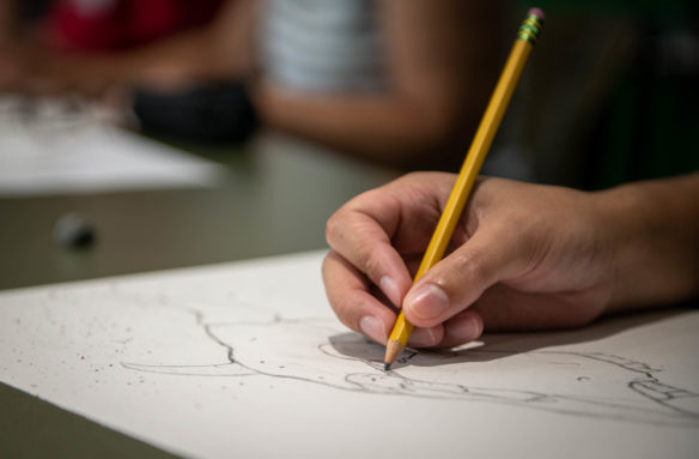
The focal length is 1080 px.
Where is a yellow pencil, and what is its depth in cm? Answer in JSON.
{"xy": [470, 167], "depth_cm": 43.9}
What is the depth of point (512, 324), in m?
0.462
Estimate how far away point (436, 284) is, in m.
0.407
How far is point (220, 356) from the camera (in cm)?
43.0
